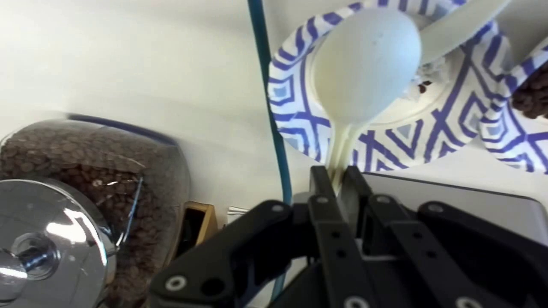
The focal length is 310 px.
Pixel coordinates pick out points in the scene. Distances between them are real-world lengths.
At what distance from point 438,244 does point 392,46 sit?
8.7cm

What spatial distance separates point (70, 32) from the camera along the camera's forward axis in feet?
0.821

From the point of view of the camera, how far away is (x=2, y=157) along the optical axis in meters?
0.273

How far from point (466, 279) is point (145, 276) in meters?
0.312

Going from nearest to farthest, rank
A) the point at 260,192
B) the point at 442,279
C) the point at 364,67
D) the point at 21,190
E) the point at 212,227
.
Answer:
the point at 442,279
the point at 364,67
the point at 21,190
the point at 260,192
the point at 212,227

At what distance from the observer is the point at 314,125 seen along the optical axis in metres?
0.254

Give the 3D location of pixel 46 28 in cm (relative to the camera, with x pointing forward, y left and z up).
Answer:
(25.1, 18.3, 10.2)

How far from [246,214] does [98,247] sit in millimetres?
187

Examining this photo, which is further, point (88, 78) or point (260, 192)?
point (260, 192)

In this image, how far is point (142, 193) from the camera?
0.925ft

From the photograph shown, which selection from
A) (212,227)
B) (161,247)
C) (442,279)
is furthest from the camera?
(212,227)

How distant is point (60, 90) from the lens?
0.311 meters

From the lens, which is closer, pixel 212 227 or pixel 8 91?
pixel 8 91

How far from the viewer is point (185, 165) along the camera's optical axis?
38.0 cm

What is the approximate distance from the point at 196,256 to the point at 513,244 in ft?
0.325

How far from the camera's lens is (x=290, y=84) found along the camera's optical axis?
8.69 inches

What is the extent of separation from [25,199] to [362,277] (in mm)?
272

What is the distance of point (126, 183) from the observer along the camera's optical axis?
27.5cm

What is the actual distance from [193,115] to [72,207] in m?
0.127

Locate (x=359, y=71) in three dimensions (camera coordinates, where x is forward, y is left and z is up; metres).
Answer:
(0.142, -0.038, 0.038)

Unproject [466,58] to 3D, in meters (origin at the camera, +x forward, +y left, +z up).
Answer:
(0.192, -0.116, 0.059)

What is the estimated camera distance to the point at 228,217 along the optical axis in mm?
478

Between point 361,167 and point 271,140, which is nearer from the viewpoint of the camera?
point 361,167
